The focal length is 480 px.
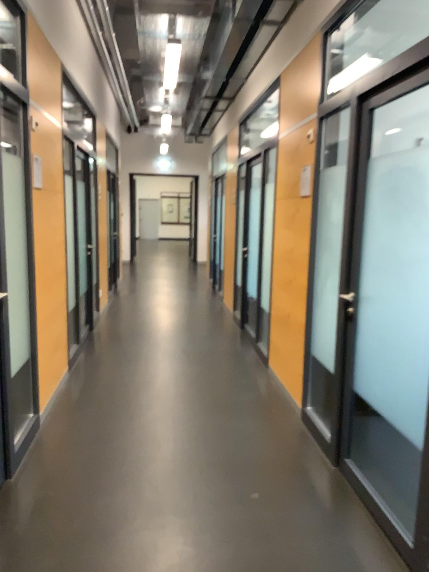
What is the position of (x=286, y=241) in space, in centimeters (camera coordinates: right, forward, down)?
(54, 368, -33)

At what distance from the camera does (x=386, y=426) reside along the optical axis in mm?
3230

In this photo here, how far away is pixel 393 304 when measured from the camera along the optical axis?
7.18ft

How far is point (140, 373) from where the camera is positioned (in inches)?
171

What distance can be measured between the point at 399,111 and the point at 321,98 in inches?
32.8

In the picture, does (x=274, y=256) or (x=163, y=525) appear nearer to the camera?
(x=163, y=525)

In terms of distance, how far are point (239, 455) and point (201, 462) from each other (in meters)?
0.25

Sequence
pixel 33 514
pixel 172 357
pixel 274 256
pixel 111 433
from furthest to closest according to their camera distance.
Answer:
pixel 172 357 > pixel 274 256 > pixel 111 433 > pixel 33 514

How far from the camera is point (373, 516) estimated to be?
2.35 meters

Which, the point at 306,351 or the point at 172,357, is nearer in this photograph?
the point at 306,351

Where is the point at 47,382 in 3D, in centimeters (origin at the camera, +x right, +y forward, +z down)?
(-124, 355, 72)

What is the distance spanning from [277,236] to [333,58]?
137cm

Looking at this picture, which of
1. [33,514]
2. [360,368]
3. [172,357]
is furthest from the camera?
[172,357]

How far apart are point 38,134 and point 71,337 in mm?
1888

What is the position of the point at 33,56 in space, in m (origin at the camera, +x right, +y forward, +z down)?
(-1.13, 3.01, -1.42)

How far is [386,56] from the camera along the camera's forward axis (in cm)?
338

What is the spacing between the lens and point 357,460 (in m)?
2.98

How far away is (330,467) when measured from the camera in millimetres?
2805

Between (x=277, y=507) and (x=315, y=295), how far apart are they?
134cm

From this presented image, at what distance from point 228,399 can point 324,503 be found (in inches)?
55.5

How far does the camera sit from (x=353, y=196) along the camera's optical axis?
2510 mm

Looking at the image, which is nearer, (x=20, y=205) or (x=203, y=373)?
(x=20, y=205)

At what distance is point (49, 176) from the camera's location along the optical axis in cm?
351
